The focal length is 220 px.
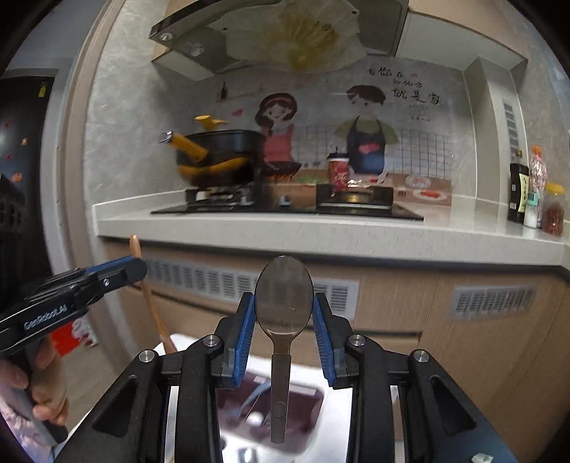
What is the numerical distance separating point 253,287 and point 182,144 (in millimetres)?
360

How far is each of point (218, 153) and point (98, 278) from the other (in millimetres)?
527

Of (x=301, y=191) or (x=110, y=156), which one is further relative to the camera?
(x=301, y=191)

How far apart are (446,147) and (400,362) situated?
0.995 metres

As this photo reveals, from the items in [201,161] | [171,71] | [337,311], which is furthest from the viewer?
[171,71]

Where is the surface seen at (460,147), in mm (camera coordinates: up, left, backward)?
(411, -770, -650)

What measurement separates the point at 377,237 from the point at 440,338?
279 millimetres

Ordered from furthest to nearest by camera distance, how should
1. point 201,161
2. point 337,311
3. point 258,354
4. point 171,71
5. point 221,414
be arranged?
point 171,71 > point 201,161 > point 258,354 > point 337,311 > point 221,414

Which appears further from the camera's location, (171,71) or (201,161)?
(171,71)

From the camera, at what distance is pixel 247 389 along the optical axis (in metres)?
0.292

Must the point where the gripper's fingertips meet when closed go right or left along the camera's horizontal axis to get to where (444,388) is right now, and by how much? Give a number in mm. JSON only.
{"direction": "right", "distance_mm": 53}

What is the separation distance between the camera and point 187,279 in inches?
18.91

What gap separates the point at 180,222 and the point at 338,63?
0.871 meters

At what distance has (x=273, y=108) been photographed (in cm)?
85.3

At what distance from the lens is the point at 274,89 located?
0.825 m

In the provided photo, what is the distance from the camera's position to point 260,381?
29.0 cm

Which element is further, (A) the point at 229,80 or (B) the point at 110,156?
(A) the point at 229,80

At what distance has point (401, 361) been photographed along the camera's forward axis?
69 millimetres

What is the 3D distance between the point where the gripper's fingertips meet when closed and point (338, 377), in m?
0.067

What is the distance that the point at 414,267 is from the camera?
0.329 m

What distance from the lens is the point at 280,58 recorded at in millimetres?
664

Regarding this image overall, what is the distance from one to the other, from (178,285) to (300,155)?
699 millimetres

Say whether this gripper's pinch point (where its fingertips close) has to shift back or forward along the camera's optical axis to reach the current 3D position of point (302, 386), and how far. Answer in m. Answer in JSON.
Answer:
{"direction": "forward", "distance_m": 0.152}

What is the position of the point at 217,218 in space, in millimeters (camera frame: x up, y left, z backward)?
(44, 121, -389)

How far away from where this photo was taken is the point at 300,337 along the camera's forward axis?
16.96 inches

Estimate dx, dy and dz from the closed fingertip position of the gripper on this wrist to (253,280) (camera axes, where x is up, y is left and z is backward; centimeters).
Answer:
(-3.9, 6.0, -29.5)

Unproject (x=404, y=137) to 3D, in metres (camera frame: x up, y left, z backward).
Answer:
(0.431, -0.498, -0.729)
